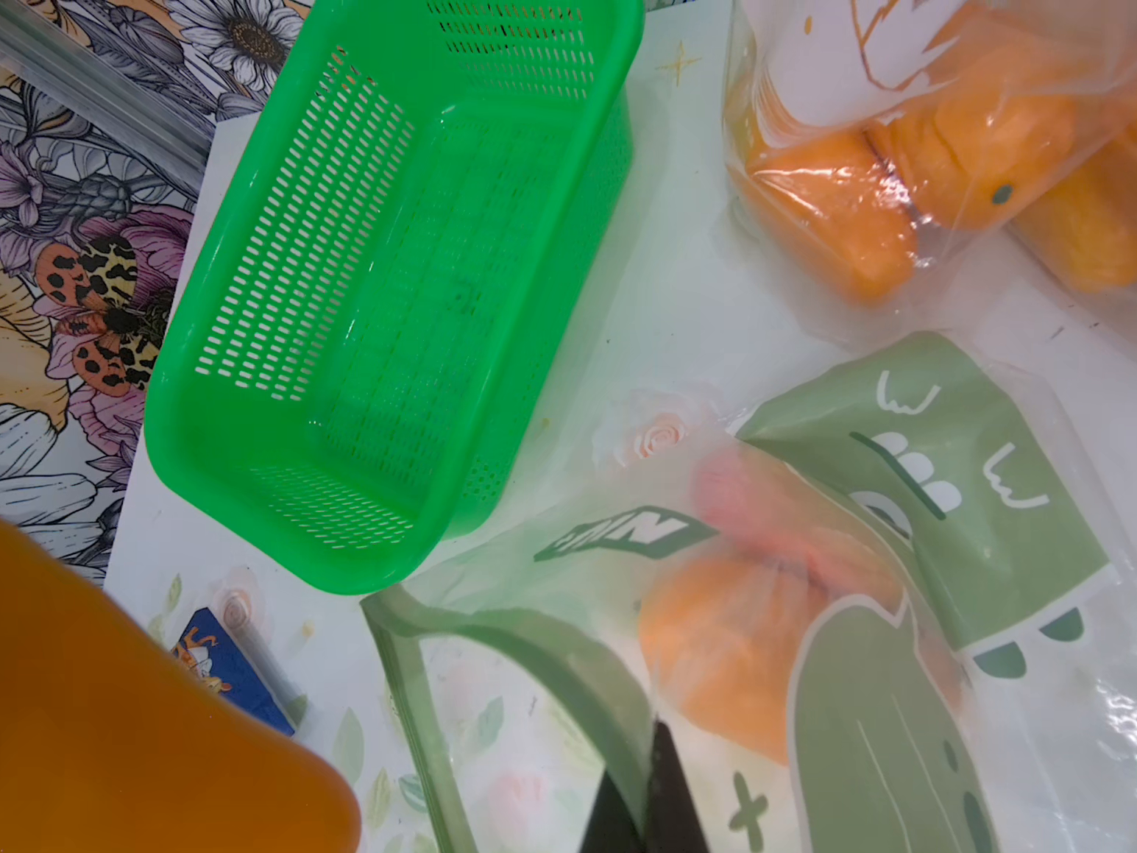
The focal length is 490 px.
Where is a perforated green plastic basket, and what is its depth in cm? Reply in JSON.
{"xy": [396, 262], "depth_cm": 39.8}
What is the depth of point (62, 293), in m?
0.456
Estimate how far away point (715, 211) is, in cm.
32.8
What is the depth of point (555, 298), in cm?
30.7
